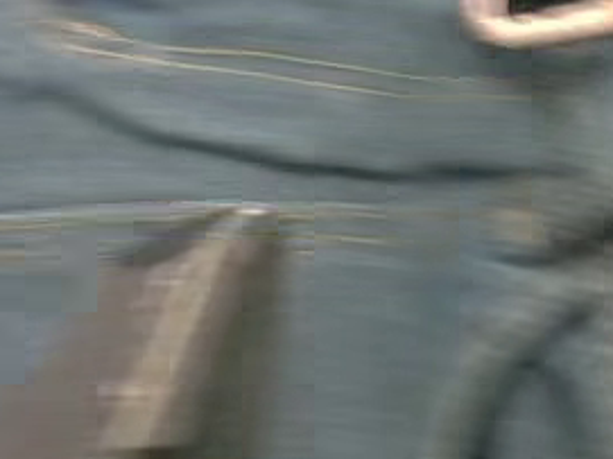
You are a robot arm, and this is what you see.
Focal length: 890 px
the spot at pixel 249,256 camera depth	8 centimeters
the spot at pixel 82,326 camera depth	7 centimeters
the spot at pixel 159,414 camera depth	6 centimeters
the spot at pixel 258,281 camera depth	9 centimeters
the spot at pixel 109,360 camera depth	7 centimeters
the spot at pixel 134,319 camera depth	7 centimeters
